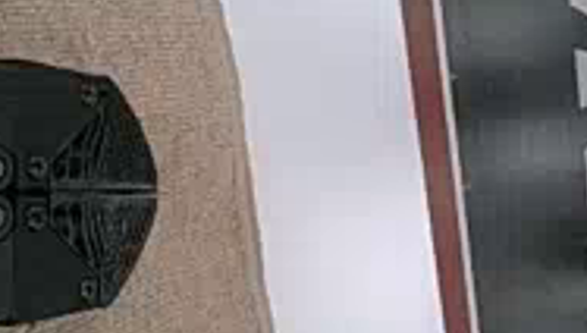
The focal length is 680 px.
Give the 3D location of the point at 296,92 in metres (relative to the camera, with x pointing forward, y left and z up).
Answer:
(0.340, -0.003, 0.036)

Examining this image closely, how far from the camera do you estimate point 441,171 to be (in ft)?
9.350

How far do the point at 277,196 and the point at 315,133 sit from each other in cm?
4.8

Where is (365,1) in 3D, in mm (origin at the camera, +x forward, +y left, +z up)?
(414, -45, 100)

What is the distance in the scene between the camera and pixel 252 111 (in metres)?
0.308

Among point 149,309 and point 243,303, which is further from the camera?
point 243,303

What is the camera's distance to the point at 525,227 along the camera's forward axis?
3978 mm

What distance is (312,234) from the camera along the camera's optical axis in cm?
34.2

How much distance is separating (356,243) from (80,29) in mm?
207

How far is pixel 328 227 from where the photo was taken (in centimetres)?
35.4

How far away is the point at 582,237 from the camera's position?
5.571 m

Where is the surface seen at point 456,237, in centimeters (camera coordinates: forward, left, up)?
(293.8, -72.4, -31.3)

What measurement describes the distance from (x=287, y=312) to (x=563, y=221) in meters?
5.073

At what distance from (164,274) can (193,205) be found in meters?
0.026

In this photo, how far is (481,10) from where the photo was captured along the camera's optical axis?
356.3 centimetres

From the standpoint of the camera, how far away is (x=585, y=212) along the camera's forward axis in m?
5.767

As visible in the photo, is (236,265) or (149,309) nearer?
(149,309)

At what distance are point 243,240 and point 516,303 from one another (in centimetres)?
369.5

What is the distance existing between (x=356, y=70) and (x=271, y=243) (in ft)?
0.434

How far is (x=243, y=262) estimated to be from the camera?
268mm
